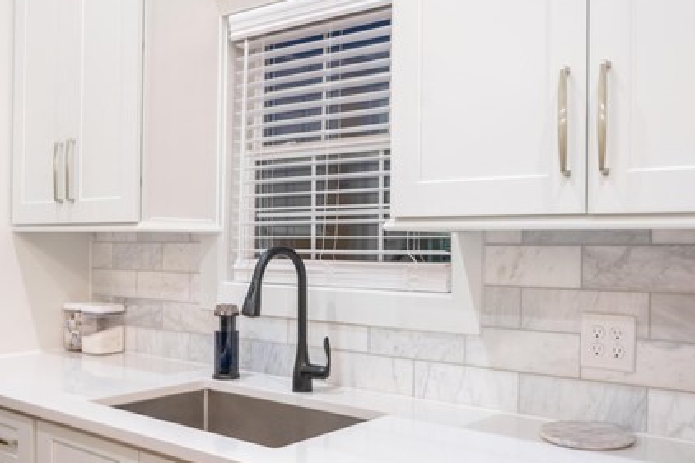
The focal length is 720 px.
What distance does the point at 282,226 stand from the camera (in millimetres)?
2297

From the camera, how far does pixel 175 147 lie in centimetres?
225

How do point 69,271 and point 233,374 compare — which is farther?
point 69,271

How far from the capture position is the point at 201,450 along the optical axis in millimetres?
1420

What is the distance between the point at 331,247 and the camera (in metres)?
2.16

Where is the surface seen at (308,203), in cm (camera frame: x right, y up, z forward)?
(-12, 9, 223)

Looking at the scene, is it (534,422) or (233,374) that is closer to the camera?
(534,422)

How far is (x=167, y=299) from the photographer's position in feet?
8.37

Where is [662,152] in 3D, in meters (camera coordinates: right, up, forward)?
(0.52, 0.13, 1.16)

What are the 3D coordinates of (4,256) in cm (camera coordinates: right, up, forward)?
(-120, -9, 262)

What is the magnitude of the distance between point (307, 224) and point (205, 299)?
1.53 ft

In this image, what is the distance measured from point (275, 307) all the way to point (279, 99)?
68cm

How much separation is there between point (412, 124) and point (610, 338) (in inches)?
25.0

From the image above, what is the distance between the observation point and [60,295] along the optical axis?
2786mm

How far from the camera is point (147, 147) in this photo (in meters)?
2.18

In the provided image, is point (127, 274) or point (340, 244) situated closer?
point (340, 244)

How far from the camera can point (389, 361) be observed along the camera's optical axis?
192 cm

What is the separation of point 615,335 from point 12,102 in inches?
86.3

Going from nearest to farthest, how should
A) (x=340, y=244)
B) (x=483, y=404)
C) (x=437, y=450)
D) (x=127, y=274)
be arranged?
1. (x=437, y=450)
2. (x=483, y=404)
3. (x=340, y=244)
4. (x=127, y=274)

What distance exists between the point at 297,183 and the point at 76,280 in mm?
1108

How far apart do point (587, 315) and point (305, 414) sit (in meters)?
0.77

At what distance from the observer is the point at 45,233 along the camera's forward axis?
8.95 ft

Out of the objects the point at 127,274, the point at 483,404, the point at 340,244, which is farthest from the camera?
the point at 127,274
